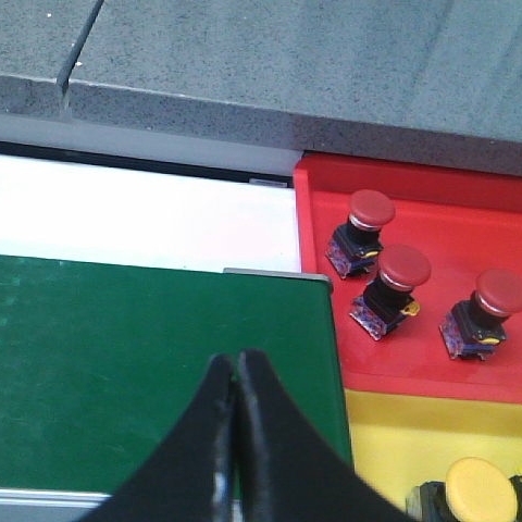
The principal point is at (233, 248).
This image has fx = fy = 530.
(1) Determine where the yellow button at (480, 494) lies with respect to the gripper's fingertips, reporting x, y, z in inches with camera axes x right, y up, z backward.
Solution: (5.0, -3.8, -6.5)
